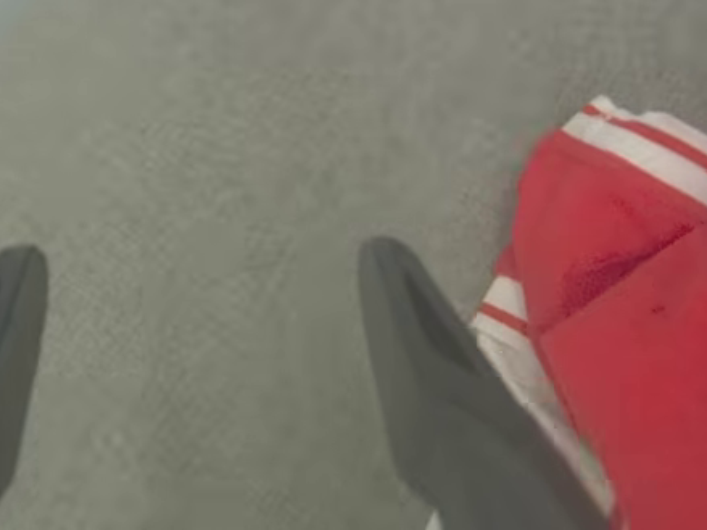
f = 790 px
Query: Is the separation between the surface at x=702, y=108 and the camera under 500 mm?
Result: Yes
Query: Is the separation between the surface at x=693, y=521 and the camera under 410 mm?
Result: Yes
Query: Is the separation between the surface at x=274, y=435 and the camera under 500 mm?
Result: Yes
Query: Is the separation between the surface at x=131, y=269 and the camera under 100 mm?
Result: No
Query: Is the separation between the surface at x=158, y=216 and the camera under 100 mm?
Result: No
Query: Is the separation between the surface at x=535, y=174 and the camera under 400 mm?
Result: Yes
